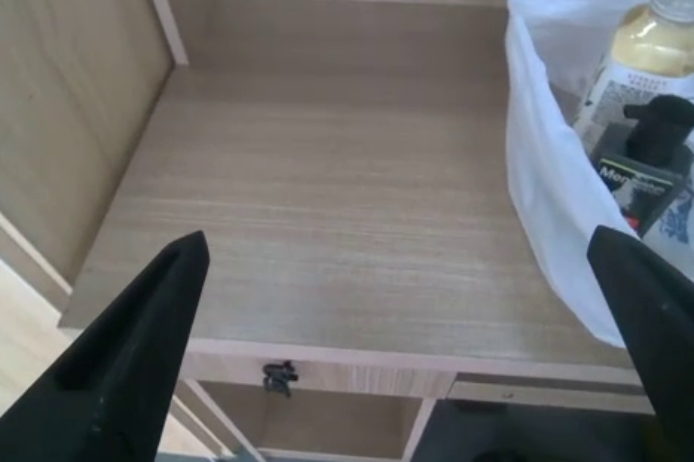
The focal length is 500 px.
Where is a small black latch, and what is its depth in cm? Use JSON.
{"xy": [280, 372], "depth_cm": 40.1}
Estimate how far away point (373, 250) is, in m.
0.406
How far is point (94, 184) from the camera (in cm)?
43.3
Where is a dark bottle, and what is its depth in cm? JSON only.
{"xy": [642, 156], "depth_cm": 32.5}
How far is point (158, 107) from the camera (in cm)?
50.2
